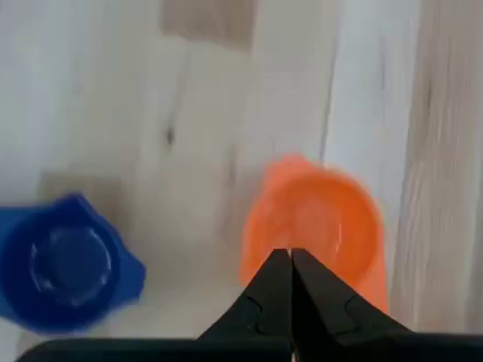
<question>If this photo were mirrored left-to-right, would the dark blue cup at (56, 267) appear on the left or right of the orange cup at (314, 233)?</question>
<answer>Right.</answer>
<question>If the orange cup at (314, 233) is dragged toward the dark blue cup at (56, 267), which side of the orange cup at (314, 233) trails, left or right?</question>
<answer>Right.</answer>
